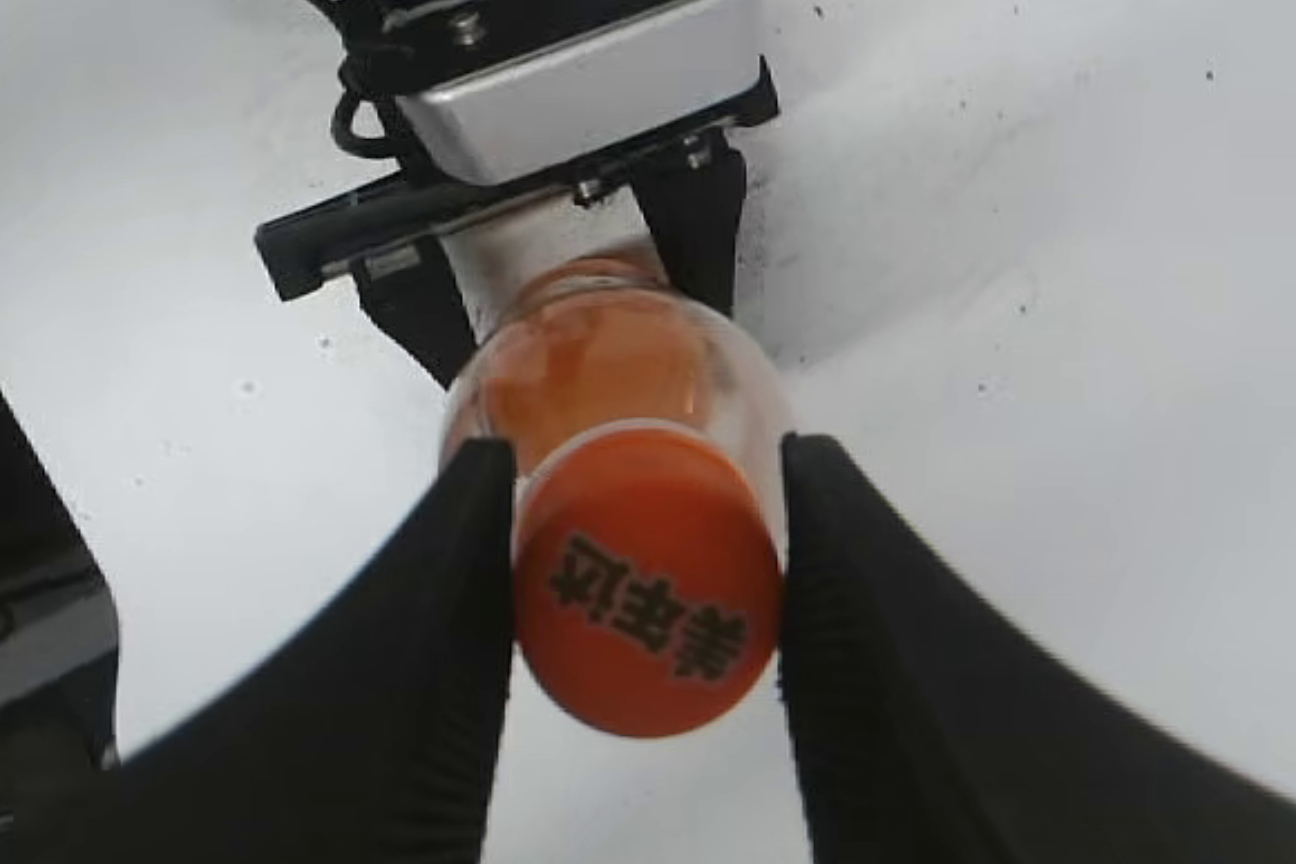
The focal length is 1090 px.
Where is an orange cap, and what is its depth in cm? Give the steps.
Location: (644, 570)
Endpoints: (649, 425), (649, 735)
Size in pixels = 735 − 425 = 310 px
Real size ≈ 3.1 cm
Distance from the camera = focal length × real size ÷ size in pixels = 1090 × 3.1 ÷ 310 = 10.9 cm
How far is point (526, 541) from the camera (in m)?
0.111
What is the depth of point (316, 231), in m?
0.280
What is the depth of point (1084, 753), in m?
0.066
